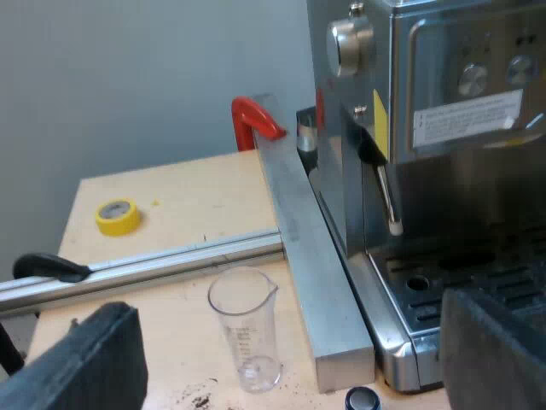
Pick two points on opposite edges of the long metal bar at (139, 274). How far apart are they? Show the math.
Real size ≈ 3.5 cm
Edge pixels: (136, 256), (142, 286)
Apparent size = √((142 - 136)² + (286 - 256)²) = 31 px
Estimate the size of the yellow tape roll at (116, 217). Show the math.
Real size ≈ 5.6 cm
Edge pixels: (97, 224), (138, 210)
Apparent size = √((138 - 97)² + (224 - 210)²) = 43 px
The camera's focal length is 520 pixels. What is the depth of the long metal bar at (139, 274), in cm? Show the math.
Distance = focal length × real size / apparent size = 520 × 3.5 / 31 = 58.7 cm
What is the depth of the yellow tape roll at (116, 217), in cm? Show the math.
Distance = focal length × real size / apparent size = 520 × 5.6 / 43 = 67.7 cm
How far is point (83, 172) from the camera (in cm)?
92.2
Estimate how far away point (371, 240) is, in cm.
51.7
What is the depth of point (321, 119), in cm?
53.7
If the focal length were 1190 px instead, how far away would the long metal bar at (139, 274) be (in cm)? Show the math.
Distance = focal length × real size / apparent size = 1190 × 3.5 / 31 = 134.4 cm
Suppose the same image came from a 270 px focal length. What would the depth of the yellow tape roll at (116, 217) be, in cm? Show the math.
Distance = focal length × real size / apparent size = 270 × 5.6 / 43 = 35.2 cm
